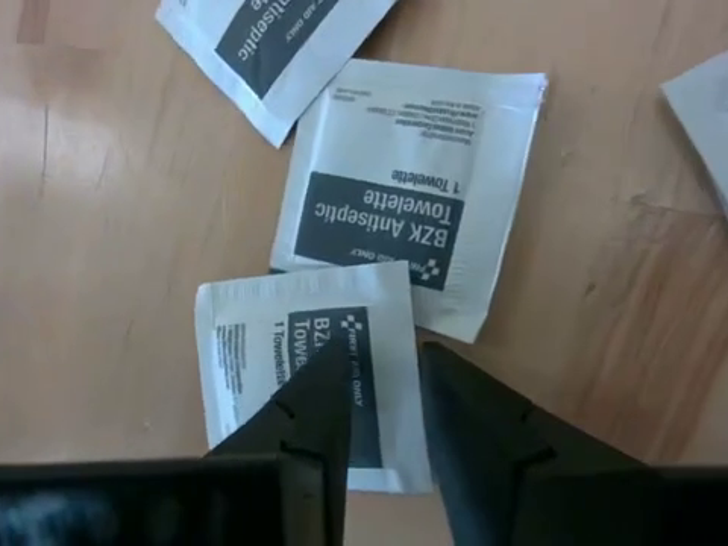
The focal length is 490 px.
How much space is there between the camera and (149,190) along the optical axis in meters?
0.120

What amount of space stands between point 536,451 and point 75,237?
0.124m

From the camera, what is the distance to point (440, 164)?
0.097 metres

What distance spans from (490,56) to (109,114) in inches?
3.71

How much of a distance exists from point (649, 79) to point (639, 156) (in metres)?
0.013

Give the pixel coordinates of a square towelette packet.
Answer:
(255, 340)

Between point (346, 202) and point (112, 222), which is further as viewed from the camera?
point (112, 222)

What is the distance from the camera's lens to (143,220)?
12.1 centimetres

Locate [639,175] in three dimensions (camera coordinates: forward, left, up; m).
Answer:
(0.087, -0.048, 0.017)

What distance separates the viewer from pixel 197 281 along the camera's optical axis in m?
0.117

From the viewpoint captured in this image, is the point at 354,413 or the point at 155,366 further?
the point at 155,366

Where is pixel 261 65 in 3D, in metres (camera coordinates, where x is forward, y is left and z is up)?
(0.108, 0.023, 0.046)

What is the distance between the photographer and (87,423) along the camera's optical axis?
5.11 inches

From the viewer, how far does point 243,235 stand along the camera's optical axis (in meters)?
0.112

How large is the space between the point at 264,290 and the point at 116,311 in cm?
4.9

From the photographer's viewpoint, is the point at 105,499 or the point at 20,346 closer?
the point at 105,499

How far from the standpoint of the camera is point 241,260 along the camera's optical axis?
113 mm

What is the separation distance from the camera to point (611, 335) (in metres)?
0.089
